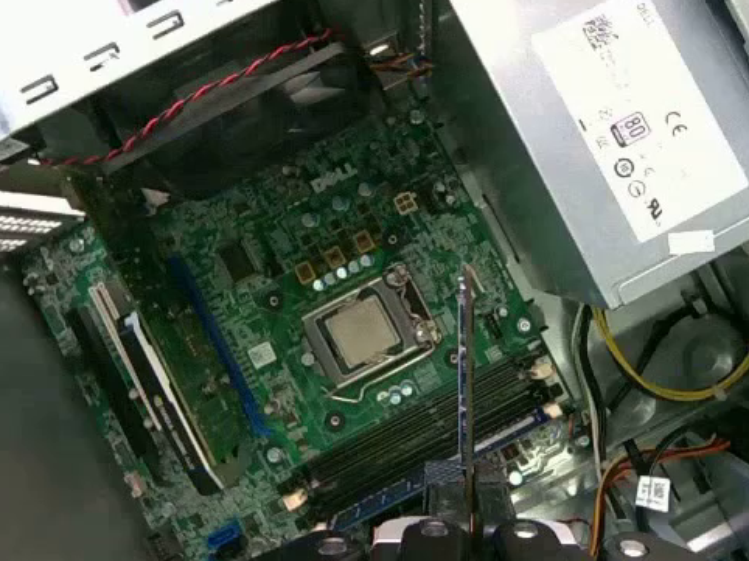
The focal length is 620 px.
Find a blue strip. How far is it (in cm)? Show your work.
Pixel: (177, 266)
Opposite edges: (172, 256), (266, 435)
Apparent size = sqrt((266 - 172)^2 + (435 - 256)^2) = 202 px
Actual size: about 11.2 cm
Depth = focal length * actual size / apparent size = 620 * 11.2 / 202 = 34.4 cm
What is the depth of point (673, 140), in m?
0.21
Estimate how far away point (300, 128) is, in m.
0.27
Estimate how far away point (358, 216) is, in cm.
34.6
